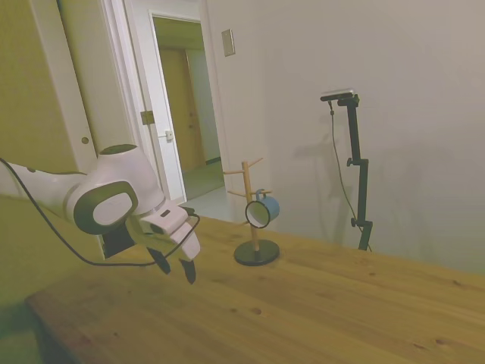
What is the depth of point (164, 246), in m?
0.650
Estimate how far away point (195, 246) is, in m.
0.619
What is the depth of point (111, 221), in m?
0.519
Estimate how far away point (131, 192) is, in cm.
53.9
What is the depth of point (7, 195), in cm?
49.9
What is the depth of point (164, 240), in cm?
63.7
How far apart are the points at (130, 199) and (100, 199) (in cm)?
5.4
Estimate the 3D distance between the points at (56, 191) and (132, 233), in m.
0.202
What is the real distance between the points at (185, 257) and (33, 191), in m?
0.303
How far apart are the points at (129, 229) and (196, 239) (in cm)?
18.6
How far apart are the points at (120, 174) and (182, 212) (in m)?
0.142
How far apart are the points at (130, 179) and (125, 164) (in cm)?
2.8
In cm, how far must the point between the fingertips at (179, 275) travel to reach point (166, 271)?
4.1
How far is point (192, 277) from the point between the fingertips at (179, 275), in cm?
5.3
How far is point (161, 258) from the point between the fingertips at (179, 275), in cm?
6.3
